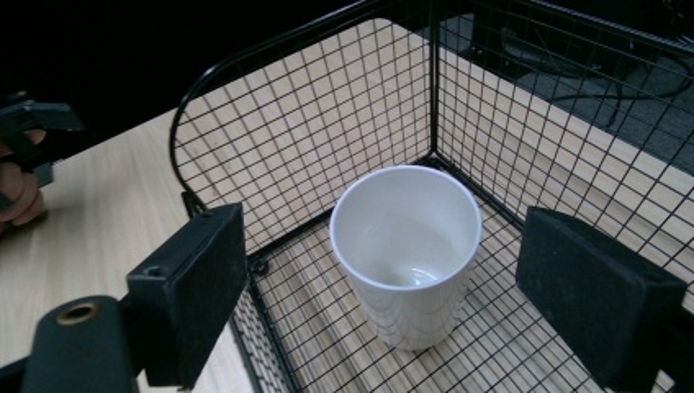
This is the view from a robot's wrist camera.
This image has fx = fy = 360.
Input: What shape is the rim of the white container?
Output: Round
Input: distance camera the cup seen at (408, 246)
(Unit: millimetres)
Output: about 245 mm
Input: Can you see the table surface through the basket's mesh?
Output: Yes, you can.
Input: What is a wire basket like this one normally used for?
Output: It is normally used for holding, storing or carrying things.
